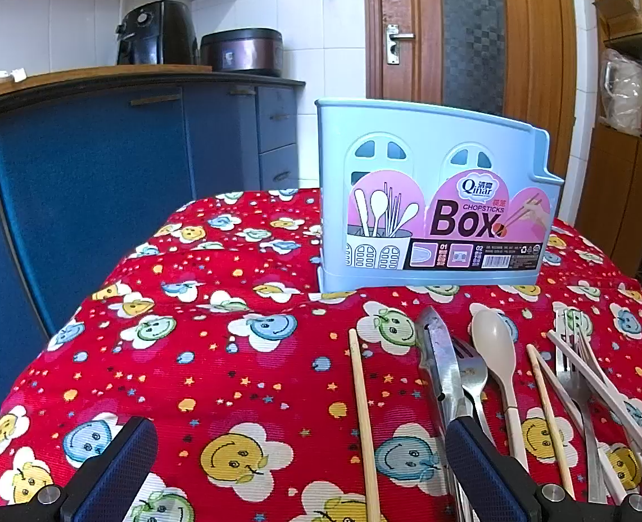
distance from camera to the spot at pixel (538, 315) in centimetres?
=> 21.2 centimeters
Camera-to-spot at pixel (533, 366) range in centimetres?
=> 17.2 centimeters
Tell me how far into the scene the spot at pixel (149, 378) sits, measured from the camera. Give it in centimetres.
=> 16.3 centimeters
Give me the direct distance from the spot at pixel (533, 366) to the spot at pixel (538, 315). Give it in centimetres.
=> 5.5 centimeters
Is the camera closer to the spot at pixel (191, 35) than to the spot at pixel (510, 254)?
=> no
Compute the depth of the spot at pixel (394, 211) in camera coordinates. Give it in centimetres.
=> 21.9 centimeters
